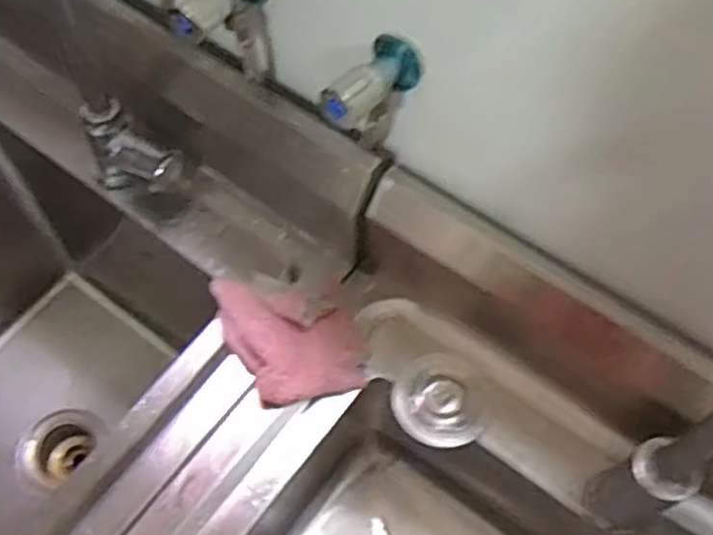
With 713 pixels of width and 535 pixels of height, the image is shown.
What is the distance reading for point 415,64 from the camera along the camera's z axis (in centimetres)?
52.9

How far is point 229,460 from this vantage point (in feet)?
1.941

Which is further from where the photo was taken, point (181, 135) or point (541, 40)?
point (181, 135)

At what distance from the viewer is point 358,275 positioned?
68.8 centimetres

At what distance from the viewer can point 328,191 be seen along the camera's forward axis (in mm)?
598

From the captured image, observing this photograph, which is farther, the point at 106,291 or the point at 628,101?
the point at 106,291

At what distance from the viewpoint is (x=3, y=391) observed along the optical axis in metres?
0.923

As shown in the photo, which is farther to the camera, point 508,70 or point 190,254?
point 190,254

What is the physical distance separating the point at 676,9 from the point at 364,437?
490 mm

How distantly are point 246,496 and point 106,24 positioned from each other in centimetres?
39.3

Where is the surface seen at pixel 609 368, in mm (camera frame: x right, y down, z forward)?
(225, 90, 652)

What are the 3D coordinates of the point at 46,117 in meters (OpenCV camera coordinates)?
(-0.356, -0.172, 0.843)

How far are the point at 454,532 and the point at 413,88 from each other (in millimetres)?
453

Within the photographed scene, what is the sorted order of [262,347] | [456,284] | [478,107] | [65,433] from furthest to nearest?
[65,433] → [456,284] → [262,347] → [478,107]

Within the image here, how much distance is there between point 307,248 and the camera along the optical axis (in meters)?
0.683

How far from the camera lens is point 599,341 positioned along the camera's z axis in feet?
2.135

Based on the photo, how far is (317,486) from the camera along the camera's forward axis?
2.421ft

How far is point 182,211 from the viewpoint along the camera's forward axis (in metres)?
0.707

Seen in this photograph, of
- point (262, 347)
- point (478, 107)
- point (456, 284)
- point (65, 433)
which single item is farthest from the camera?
point (65, 433)

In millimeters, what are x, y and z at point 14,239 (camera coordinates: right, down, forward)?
(-422, -35, 906)

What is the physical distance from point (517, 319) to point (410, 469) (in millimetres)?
205

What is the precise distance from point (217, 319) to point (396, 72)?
26.5 cm

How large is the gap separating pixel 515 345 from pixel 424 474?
0.180 metres
